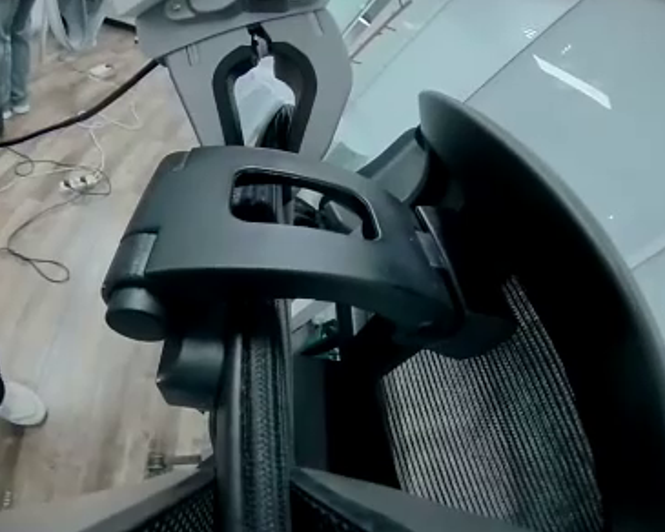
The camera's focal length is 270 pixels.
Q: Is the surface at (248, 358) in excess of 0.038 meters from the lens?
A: yes
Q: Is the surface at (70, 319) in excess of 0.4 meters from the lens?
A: yes
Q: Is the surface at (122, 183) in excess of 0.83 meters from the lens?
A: yes
